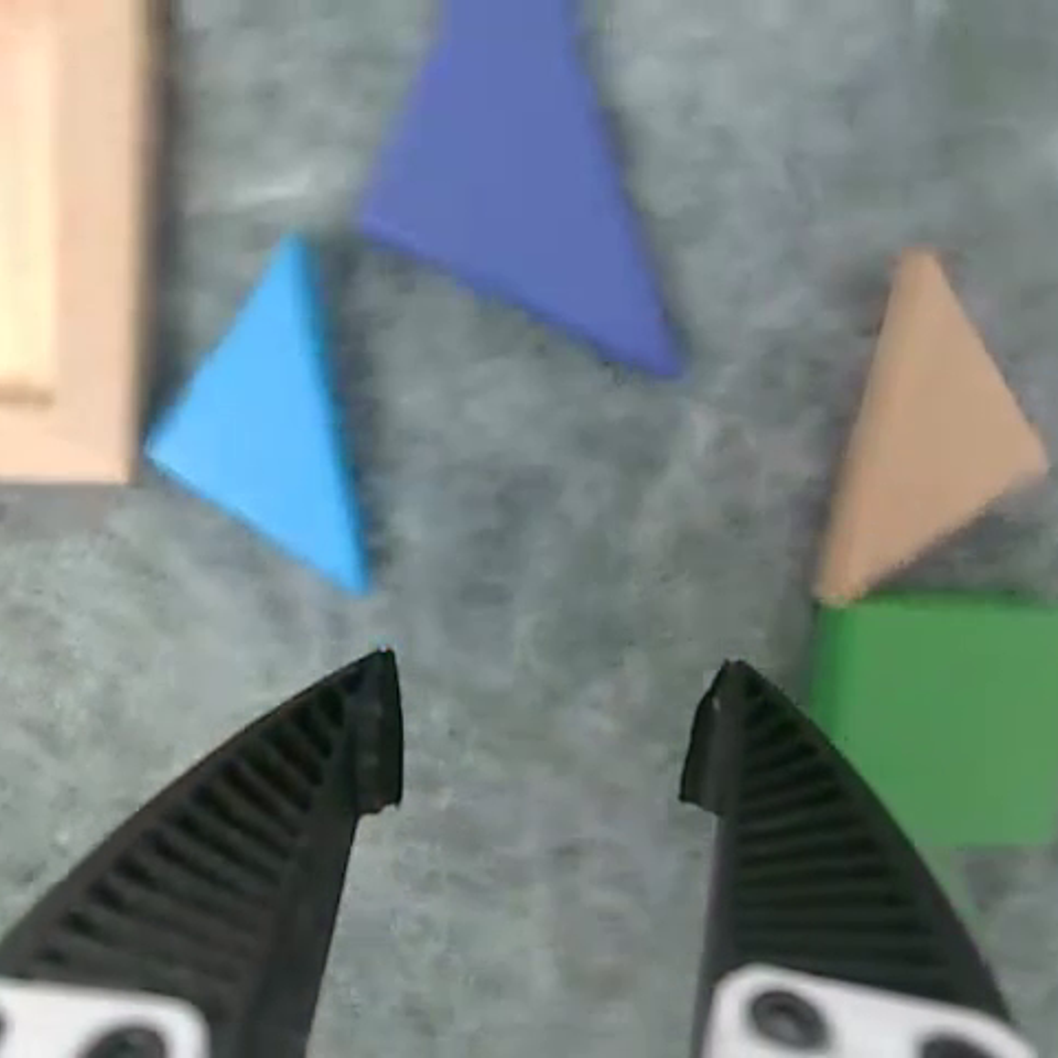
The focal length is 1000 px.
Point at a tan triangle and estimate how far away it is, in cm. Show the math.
Location: (920, 430)
Edges: (855, 421), (1045, 473)
Apparent size = √((1045 - 855)² + (473 - 421)²) = 197 px
Real size ≈ 2.5 cm
Distance from the camera = focal length · real size / apparent size = 1000 · 2.5 / 197 = 12.7 cm
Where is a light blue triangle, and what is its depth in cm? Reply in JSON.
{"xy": [267, 417], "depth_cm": 12.9}
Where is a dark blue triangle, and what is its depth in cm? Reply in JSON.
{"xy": [516, 184], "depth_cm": 12.6}
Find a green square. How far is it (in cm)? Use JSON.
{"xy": [946, 713], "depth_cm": 13.7}
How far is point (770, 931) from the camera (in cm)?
8.3
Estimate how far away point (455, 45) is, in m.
0.12
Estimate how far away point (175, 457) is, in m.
0.13
